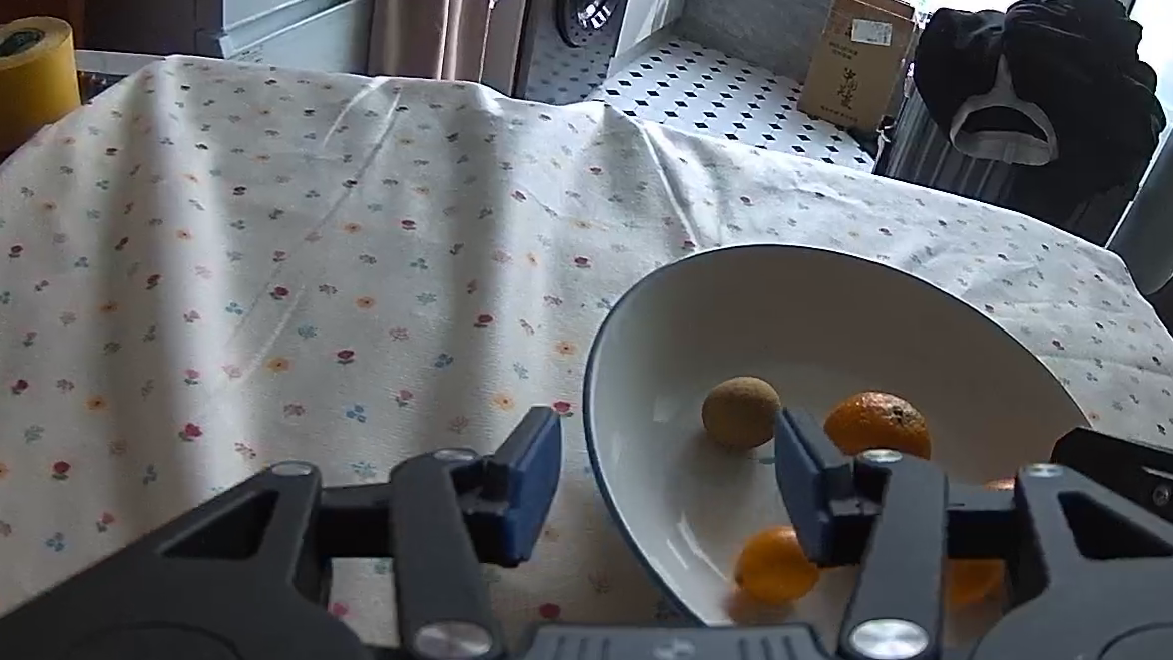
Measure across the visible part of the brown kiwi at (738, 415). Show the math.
True size ≈ 2.7 cm
Edge pixels: (729, 449), (750, 376)
Size in pixels = √((750 − 729)² + (449 − 376)²) = 76 px
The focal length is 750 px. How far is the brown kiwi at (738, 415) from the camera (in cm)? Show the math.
Depth = focal length × true size / size in pixels = 750 × 2.7 / 76 = 26.6 cm
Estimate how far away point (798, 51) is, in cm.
266.6
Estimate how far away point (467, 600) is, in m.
0.065
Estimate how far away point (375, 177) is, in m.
0.351
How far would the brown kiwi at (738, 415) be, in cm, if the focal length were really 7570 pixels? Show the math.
Depth = focal length × true size / size in pixels = 7570 × 2.7 / 76 = 268.9 cm
